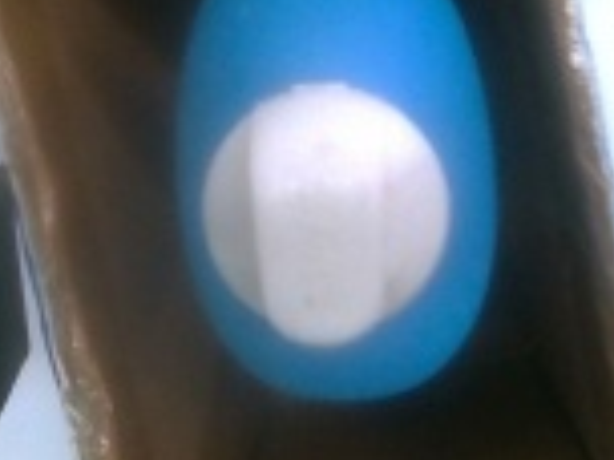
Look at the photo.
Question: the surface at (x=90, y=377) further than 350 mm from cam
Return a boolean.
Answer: False

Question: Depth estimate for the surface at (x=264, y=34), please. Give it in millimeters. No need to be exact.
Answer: 135

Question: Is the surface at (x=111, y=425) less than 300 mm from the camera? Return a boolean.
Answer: True

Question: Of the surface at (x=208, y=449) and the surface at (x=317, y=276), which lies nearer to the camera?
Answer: surface at (x=317, y=276)

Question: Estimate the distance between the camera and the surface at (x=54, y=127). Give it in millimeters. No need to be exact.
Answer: 163

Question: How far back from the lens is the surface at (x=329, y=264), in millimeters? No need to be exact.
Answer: 130

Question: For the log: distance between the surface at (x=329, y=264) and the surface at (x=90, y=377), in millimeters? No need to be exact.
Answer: 53

